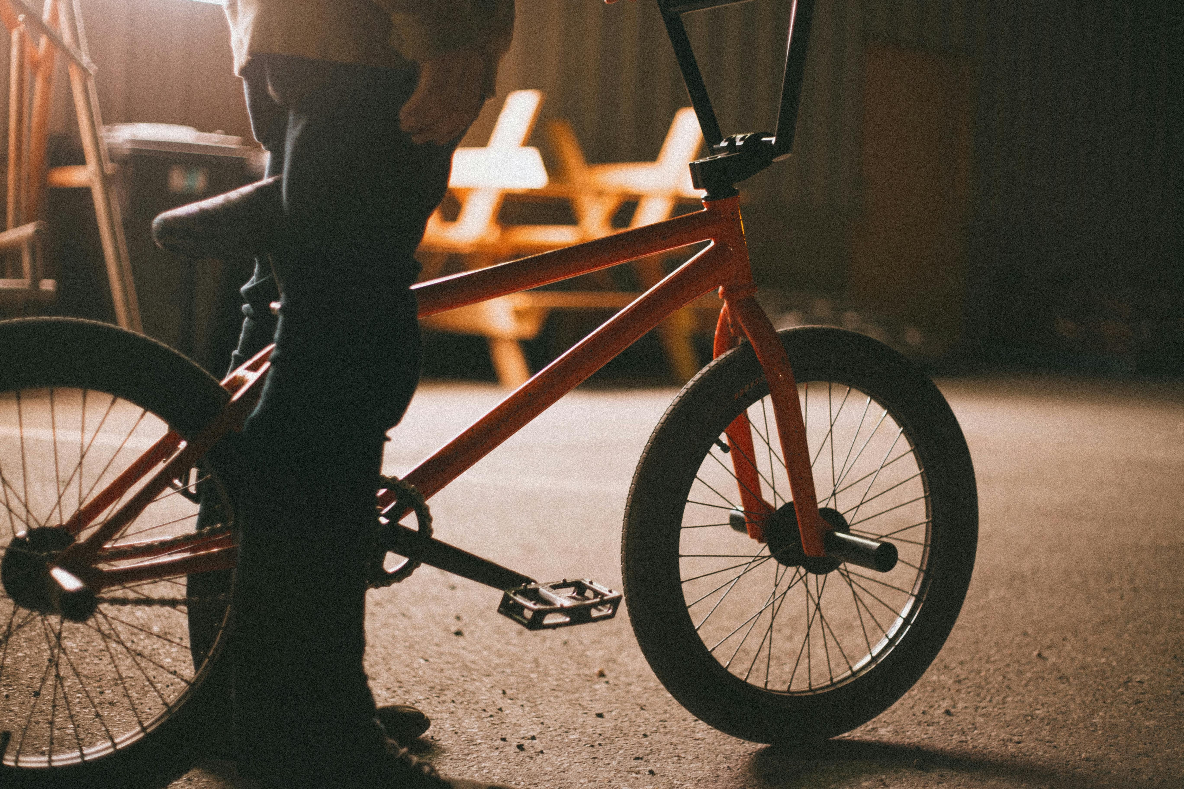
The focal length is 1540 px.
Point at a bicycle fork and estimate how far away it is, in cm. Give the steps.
Position in the image: (787, 428)
Opposite edges: (720, 240), (823, 556)
Apparent size = sqrt((823 - 720)**2 + (556 - 240)**2) = 332 px
Real size ~ 37.4 cm
Distance = focal length * real size / apparent size = 1540 * 37.4 / 332 = 173.5 cm
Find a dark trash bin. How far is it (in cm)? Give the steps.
Position in the image: (155, 270)
Opposite edges: (150, 123), (169, 345)
Apparent size = sqrt((169 - 150)**2 + (345 - 123)**2) = 223 px
Real size ~ 63.6 cm
Distance = focal length * real size / apparent size = 1540 * 63.6 / 223 = 439.2 cm
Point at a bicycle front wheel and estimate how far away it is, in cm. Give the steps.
Position in the image: (774, 597)
Opposite edges: (728, 732), (874, 342)
Apparent size = sqrt((874 - 728)**2 + (732 - 342)**2) = 416 px
Real size ~ 48.7 cm
Distance = focal length * real size / apparent size = 1540 * 48.7 / 416 = 180.3 cm
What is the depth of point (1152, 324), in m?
6.26
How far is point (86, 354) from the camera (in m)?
1.45
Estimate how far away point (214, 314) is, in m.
4.43
